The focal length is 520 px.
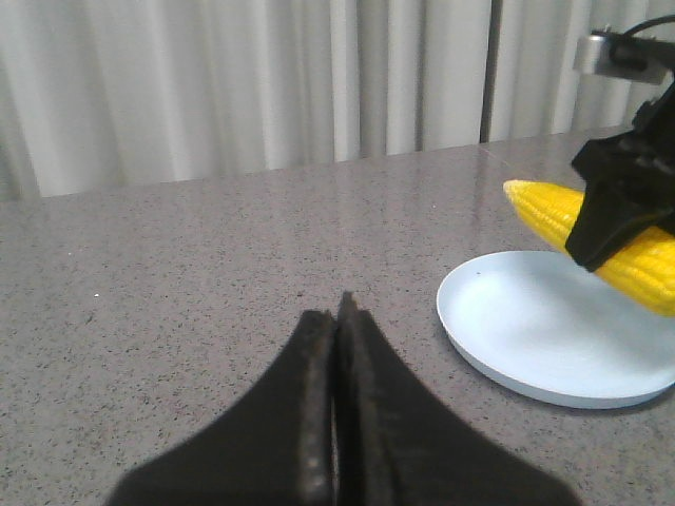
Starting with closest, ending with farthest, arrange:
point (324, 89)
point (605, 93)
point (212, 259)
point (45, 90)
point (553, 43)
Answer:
1. point (212, 259)
2. point (45, 90)
3. point (324, 89)
4. point (553, 43)
5. point (605, 93)

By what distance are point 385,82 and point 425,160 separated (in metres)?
0.13

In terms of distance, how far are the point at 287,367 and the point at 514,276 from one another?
0.42m

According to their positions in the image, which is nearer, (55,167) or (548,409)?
(548,409)

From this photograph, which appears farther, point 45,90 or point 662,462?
point 45,90

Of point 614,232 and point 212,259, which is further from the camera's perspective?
point 212,259

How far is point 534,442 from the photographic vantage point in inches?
12.54

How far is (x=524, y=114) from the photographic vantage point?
0.86m

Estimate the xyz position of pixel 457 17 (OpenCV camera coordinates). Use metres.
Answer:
(0.173, -0.310, 0.760)

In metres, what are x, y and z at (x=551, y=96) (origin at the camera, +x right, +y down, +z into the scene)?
(0.350, -0.219, 0.857)

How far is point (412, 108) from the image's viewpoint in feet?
2.62

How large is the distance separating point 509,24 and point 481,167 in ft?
0.74

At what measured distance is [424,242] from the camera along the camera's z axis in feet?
1.79

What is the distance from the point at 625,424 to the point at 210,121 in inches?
24.01

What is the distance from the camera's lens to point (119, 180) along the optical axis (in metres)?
0.74

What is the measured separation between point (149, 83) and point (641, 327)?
618 mm

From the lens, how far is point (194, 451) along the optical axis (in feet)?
0.21

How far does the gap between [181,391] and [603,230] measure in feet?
1.01

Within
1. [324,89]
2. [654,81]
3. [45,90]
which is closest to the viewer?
[654,81]

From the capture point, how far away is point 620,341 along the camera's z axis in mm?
392

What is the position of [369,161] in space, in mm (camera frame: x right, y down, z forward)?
(47, -102, 780)

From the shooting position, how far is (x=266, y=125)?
74.4 cm

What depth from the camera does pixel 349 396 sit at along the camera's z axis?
0.09 meters
